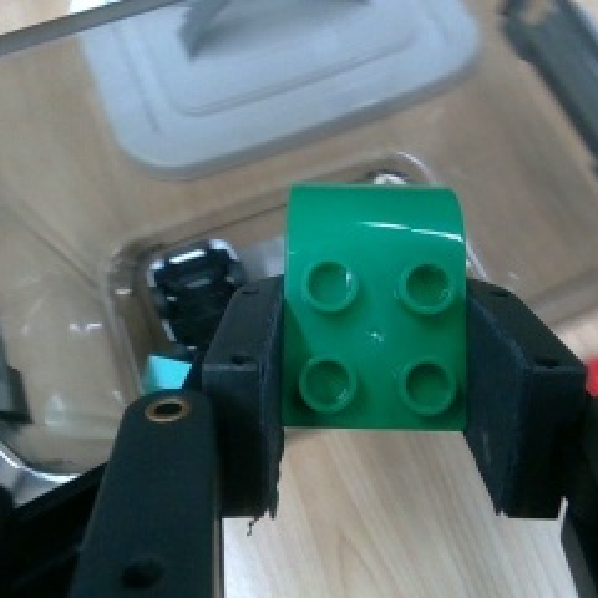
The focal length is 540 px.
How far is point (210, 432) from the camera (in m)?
0.067
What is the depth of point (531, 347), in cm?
7.7
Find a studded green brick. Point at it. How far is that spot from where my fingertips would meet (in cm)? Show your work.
Where the fingertips would meet: at (358, 329), depth ≈ 11.2 cm
Studded green brick: at (377, 242), depth ≈ 10.3 cm
Ahead = object depth - fingertip depth = 10.3 - 11.2 = -0.9 cm
Right of the fingertips ≈ 0.3 cm
Down from the fingertips ≈ -1.7 cm
Straight-line distance = √(ahead² + right² + down²) = √((-0.9)² + 0.3² + (-1.7)²) = 1.9 cm
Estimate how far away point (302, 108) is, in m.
0.330
